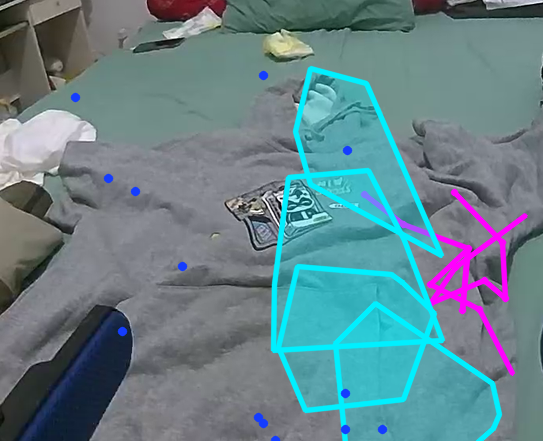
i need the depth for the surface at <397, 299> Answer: 42.7 cm
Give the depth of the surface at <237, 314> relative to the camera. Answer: 45.4 cm
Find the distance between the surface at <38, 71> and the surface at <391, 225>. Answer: 192.5 cm
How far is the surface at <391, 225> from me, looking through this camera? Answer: 52.3 cm
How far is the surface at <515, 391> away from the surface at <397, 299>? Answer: 13.8 cm
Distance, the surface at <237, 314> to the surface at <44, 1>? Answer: 191.5 cm
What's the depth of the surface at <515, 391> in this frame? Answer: 33.0 cm
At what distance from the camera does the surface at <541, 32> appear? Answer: 106.2 cm
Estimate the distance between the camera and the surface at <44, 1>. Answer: 177.6 cm
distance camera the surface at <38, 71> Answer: 190.6 cm
